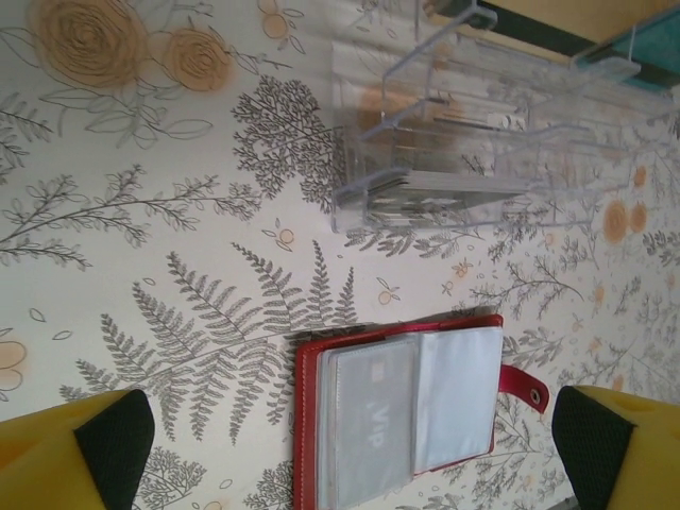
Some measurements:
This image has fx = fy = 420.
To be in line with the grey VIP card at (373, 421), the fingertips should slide 0.6 in right.
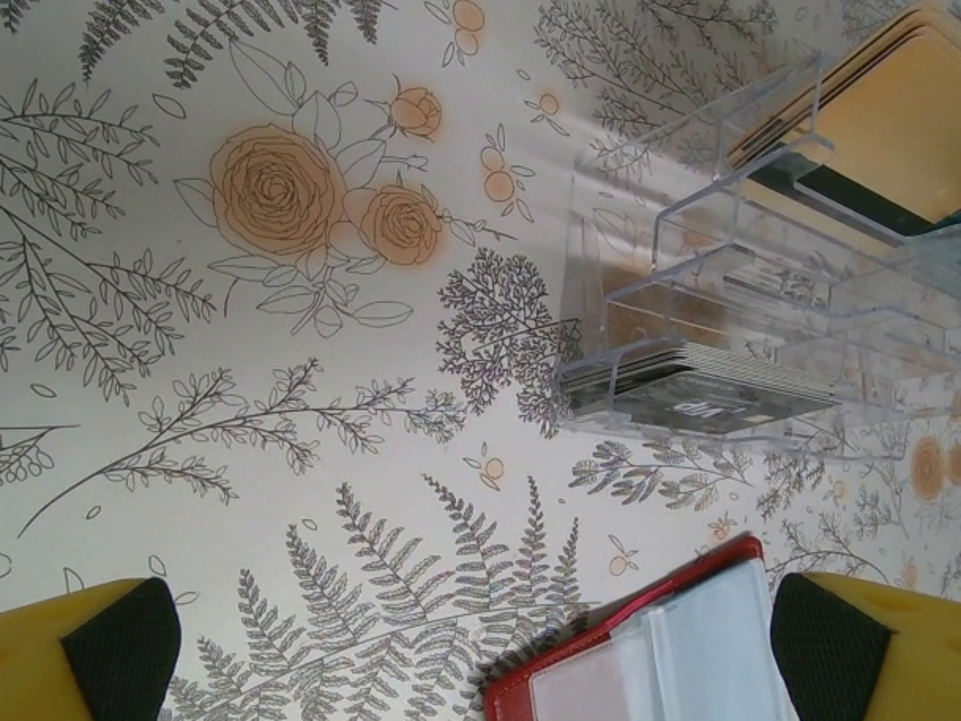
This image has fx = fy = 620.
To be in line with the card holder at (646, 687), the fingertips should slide 2.8 in right.
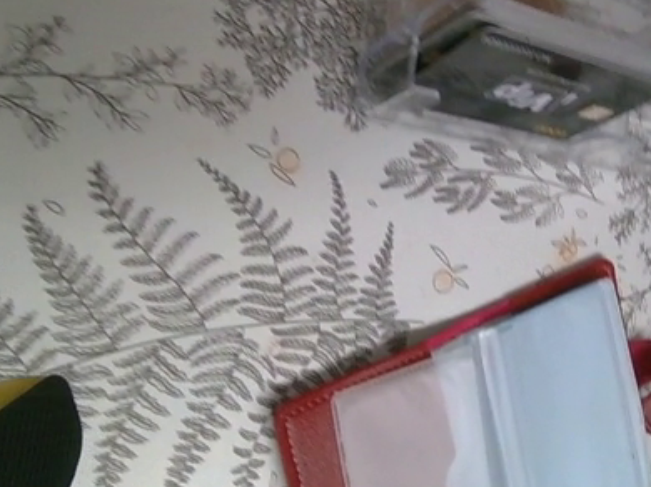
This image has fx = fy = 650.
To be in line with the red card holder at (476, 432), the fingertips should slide 1.3 in right.
